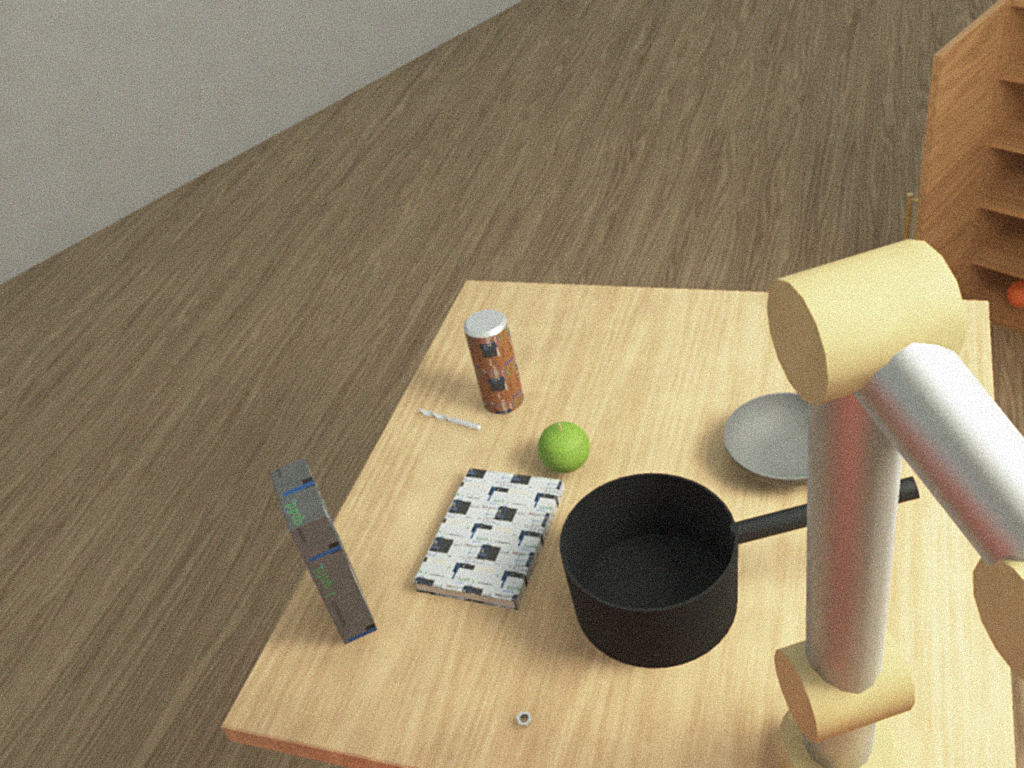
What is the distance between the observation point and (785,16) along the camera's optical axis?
3.62 meters

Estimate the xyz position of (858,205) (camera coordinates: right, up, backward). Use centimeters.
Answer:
(92.2, 47.5, -264.6)

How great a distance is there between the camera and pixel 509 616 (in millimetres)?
1027

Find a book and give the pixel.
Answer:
[490, 538]

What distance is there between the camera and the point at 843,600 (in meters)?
0.67

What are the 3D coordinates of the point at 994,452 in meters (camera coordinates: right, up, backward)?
(0.250, -0.036, -0.515)

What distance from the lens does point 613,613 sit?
0.91 metres

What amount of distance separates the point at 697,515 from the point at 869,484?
43.1cm

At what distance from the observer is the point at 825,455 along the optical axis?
59.7cm

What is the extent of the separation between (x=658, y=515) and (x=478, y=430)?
287 millimetres

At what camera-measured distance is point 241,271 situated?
2940 millimetres

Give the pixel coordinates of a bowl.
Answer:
(770, 438)

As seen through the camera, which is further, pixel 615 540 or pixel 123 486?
pixel 123 486

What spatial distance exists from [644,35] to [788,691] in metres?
3.32

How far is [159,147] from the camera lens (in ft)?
10.93

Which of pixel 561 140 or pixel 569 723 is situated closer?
pixel 569 723

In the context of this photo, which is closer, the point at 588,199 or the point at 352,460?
the point at 352,460

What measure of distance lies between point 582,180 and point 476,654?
2196 mm

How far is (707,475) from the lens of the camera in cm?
112.5
